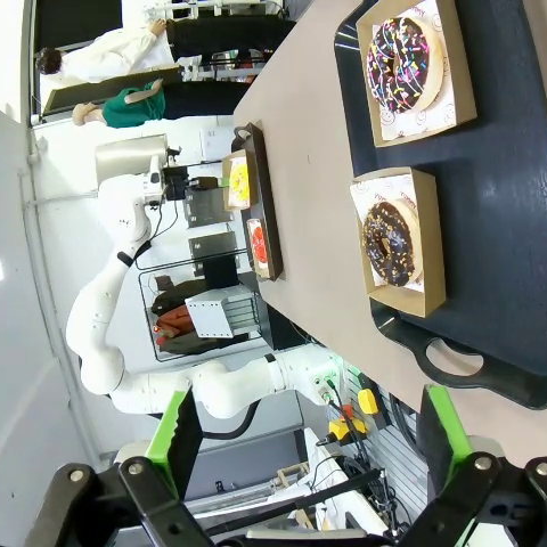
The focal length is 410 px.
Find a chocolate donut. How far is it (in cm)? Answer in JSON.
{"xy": [391, 228], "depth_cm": 42.0}
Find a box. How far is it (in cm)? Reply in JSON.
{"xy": [454, 107], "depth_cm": 29.5}
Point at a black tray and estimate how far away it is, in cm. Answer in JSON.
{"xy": [492, 165], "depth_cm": 30.4}
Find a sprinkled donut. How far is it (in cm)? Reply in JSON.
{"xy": [406, 50], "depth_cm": 31.6}
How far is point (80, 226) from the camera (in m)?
3.791
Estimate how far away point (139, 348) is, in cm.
413.8
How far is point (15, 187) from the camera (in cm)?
314.0
